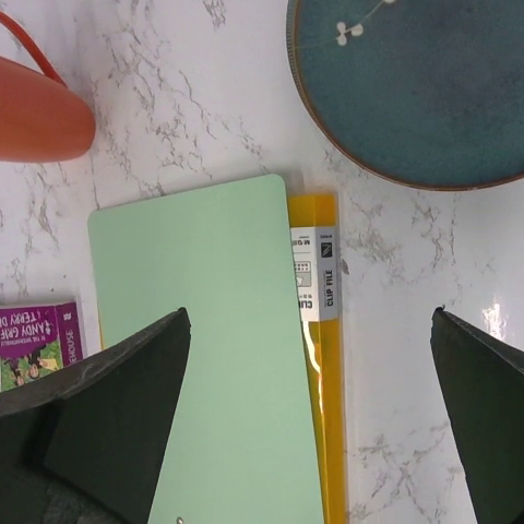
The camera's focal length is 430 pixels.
1. Viewed in portrait after an anticlockwise quarter-turn, does the purple book seen at (16, 344) lie toward the top or bottom?
Bottom
2. If a vertical line through the gripper splits the frame and I delete the piece lacking the purple book seen at (16, 344), is it the left or right piece that gets deleted?
Right
3. Pushing the teal plate seen at (439, 93) from its right side in the image, would it travel toward the edge or the middle of the photo?
The middle
